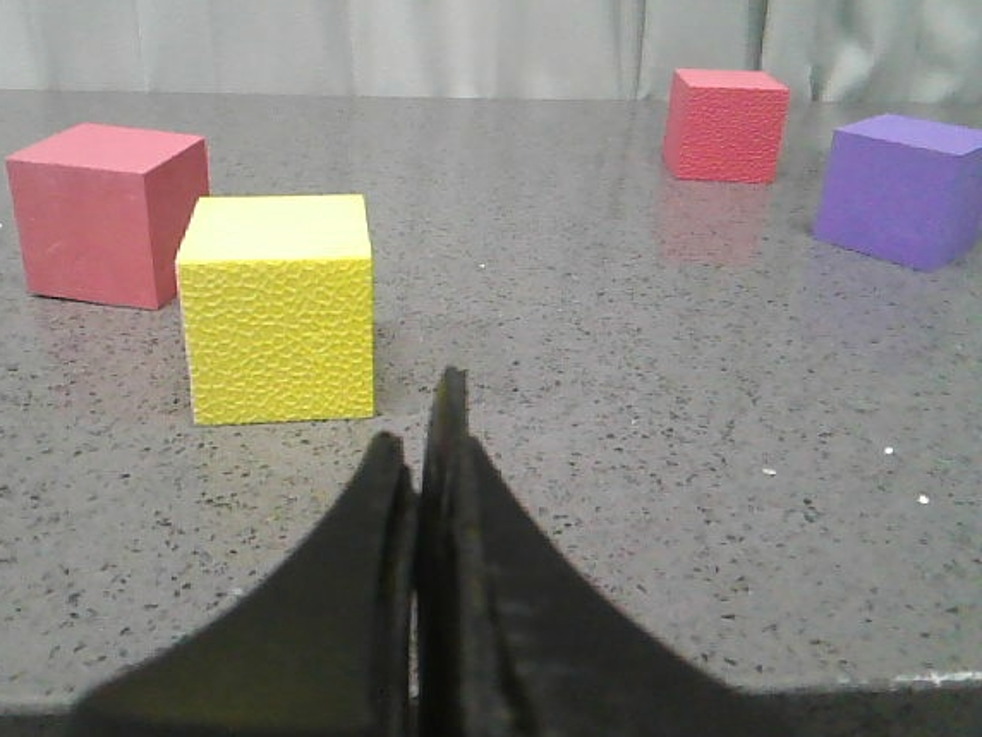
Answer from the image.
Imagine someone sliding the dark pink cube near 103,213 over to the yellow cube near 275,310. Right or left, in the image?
right
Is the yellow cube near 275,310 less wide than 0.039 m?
no
